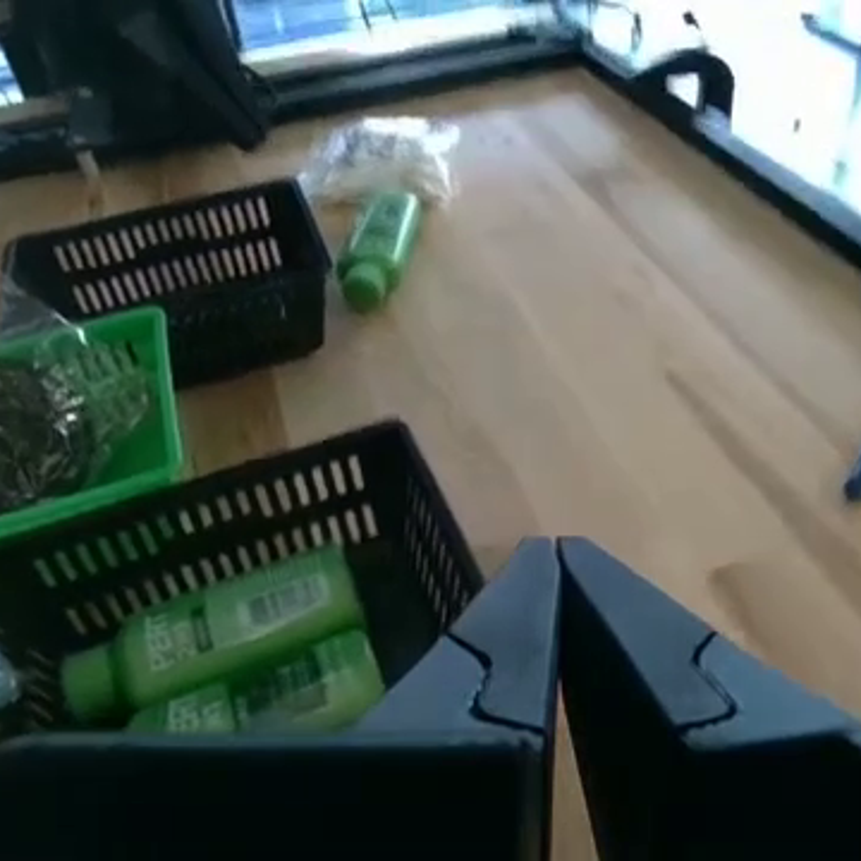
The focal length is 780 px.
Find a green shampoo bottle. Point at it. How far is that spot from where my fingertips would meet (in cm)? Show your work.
Where the fingertips would meet: at (566, 560), depth ≈ 10.9 cm
Green shampoo bottle: at (206, 637), depth ≈ 25.3 cm
Forward = object depth - fingertip depth = 25.3 - 10.9 = 14.4 cm
Right of the fingertips ≈ -10.4 cm
Down from the fingertips ≈ 5.0 cm
Distance = sqrt(forward^2 + right^2 + down^2) = sqrt(14.4^2 + (-10.4)^2 + 5.0^2) = 18.5 cm
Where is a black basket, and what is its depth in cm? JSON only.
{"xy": [218, 259], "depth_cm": 44.4}
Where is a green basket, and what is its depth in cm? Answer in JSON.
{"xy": [111, 489], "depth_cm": 26.2}
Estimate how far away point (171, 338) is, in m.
0.36
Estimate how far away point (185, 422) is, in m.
0.37
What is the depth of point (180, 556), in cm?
27.6
